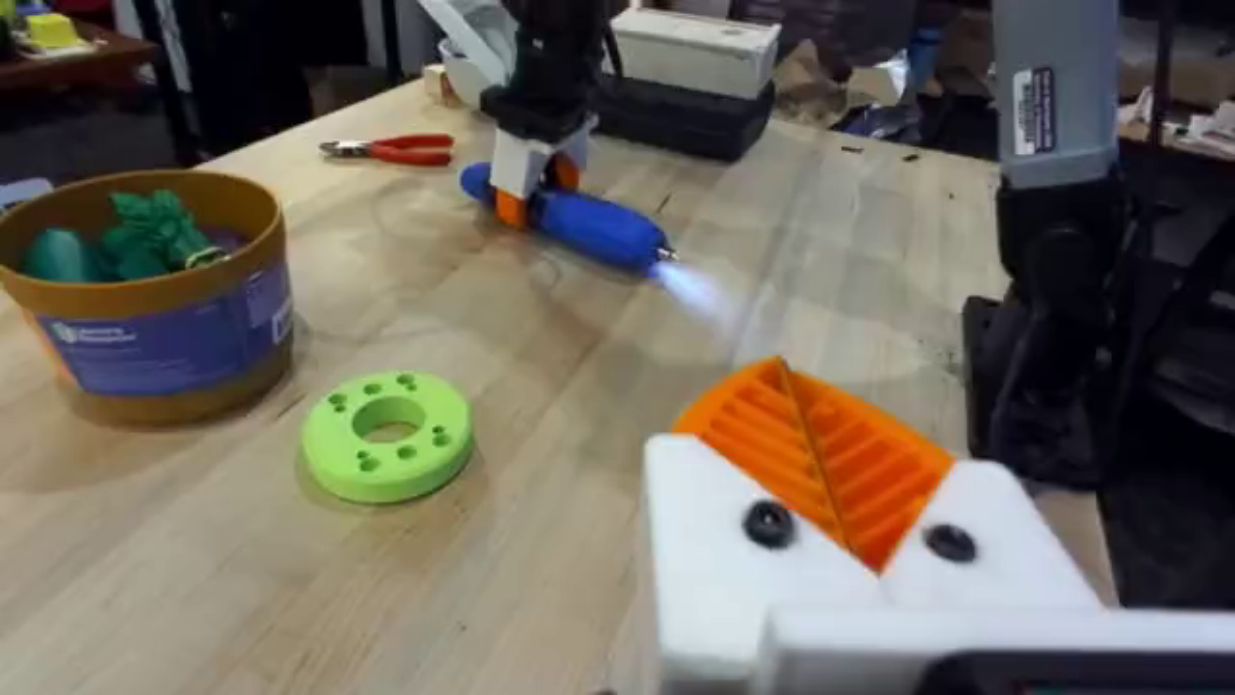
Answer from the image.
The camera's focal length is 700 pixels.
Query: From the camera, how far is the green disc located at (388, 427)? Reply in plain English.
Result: Relative to the camera, the green disc located at (388, 427) sits at a depth of 400 millimeters.
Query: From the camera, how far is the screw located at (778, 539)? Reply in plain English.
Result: Relative to the camera, the screw located at (778, 539) sits at a depth of 105 millimeters.
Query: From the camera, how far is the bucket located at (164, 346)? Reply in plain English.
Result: Relative to the camera, the bucket located at (164, 346) sits at a depth of 354 millimeters.
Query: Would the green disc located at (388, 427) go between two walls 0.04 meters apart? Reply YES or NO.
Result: NO
